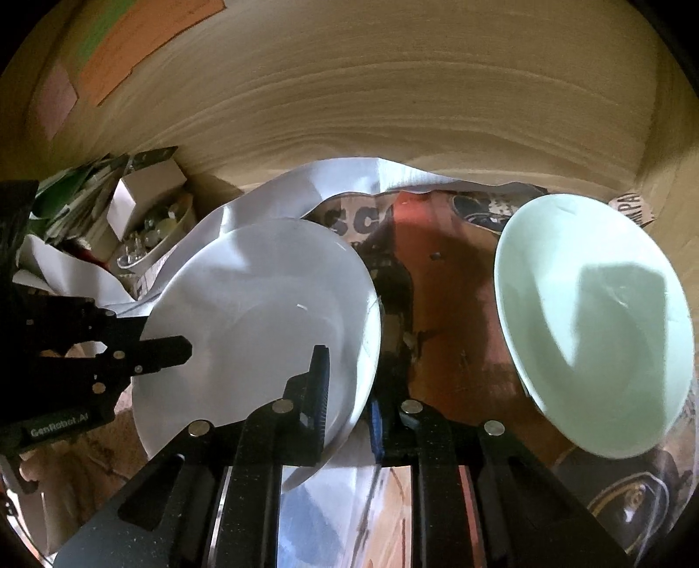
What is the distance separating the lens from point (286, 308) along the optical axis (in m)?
0.158

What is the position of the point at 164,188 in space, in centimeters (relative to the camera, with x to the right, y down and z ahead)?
(-16.6, -9.6, 20.2)

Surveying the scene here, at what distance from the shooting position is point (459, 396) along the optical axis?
0.118m

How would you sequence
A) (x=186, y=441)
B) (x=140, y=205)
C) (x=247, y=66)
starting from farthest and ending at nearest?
(x=140, y=205) > (x=247, y=66) > (x=186, y=441)

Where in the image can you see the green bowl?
(590,323)

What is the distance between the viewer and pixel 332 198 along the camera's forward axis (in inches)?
8.61

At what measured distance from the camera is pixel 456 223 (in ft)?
0.626

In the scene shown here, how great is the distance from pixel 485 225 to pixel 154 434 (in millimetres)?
257

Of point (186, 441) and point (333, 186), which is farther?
point (333, 186)

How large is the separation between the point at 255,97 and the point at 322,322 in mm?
173

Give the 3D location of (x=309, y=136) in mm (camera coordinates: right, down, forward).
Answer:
(-25, -119, 184)

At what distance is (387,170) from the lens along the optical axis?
0.187m

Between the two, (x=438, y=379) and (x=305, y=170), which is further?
(x=305, y=170)

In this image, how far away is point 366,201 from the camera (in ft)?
0.710

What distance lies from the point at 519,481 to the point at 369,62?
0.215m

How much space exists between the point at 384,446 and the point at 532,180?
0.690 feet

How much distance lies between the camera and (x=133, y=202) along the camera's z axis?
17.3 cm

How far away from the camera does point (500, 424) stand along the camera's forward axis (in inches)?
2.56
